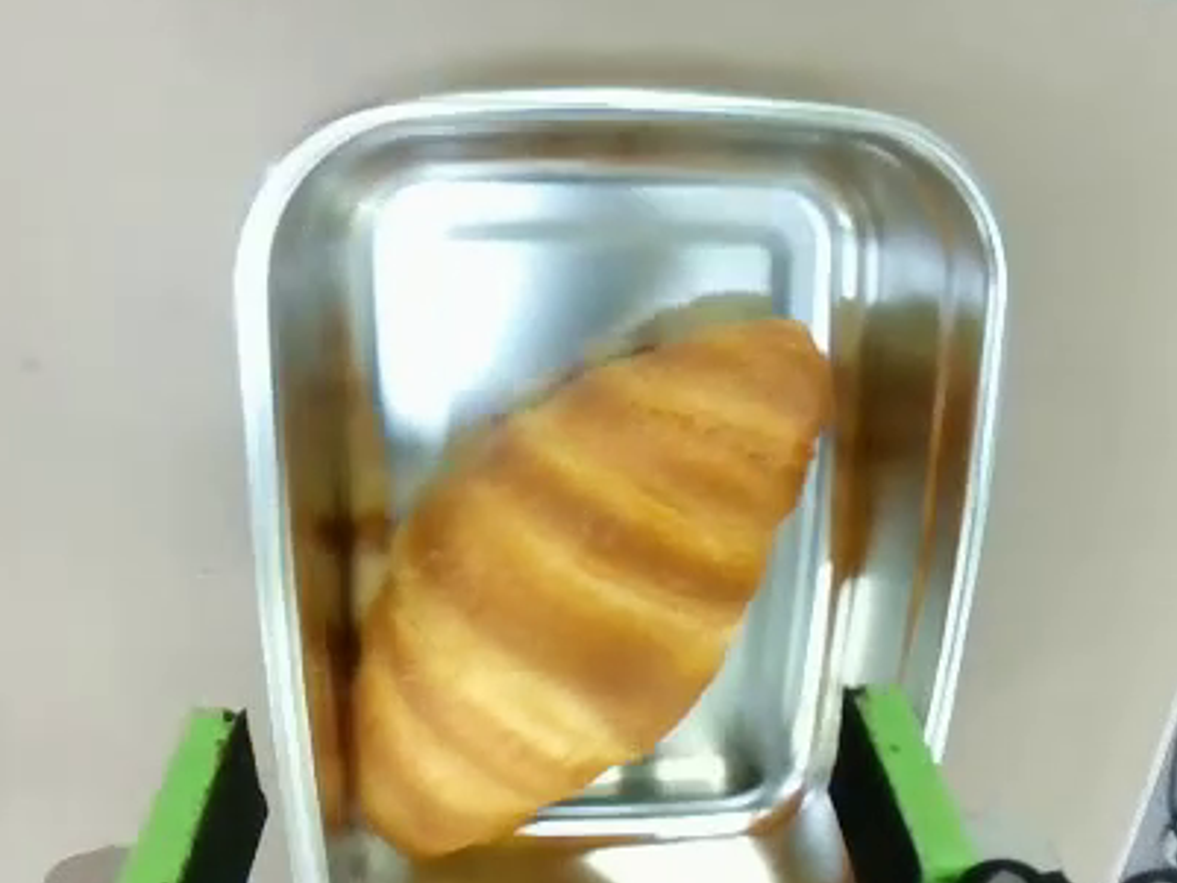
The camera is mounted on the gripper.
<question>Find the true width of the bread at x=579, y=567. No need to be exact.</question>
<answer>About 7 cm</answer>
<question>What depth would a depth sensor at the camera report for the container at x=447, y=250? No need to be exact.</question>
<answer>About 21 cm</answer>
